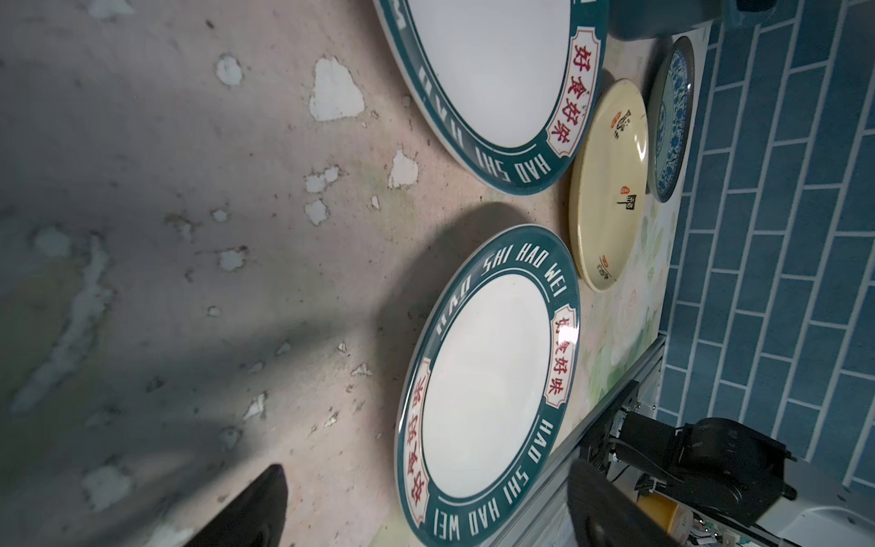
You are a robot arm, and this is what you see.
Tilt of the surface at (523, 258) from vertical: 66°
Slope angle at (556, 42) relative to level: 5°
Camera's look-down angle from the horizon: 45°
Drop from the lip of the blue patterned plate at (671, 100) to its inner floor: 1.4cm
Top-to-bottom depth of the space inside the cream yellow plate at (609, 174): 1.5cm
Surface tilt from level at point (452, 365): 3°
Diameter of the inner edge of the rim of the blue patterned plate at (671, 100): 13.5cm
